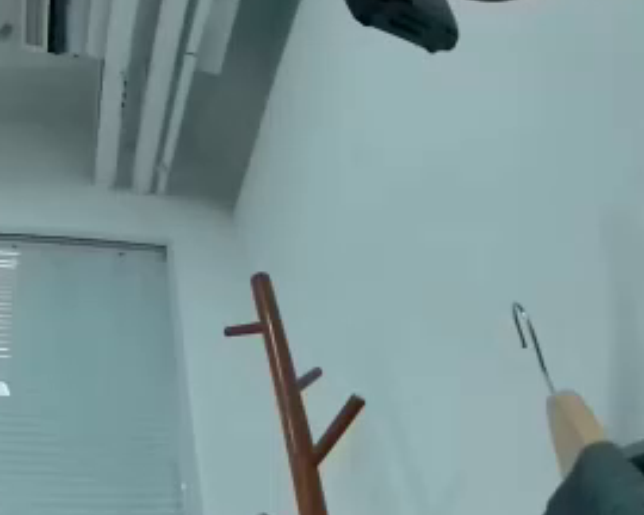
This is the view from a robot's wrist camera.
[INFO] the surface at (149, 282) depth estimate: 101 centimetres
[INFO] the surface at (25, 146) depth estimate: 122 centimetres
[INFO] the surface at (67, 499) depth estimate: 49 centimetres
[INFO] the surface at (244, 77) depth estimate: 147 centimetres
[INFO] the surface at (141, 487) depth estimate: 59 centimetres
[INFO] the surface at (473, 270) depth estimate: 56 centimetres
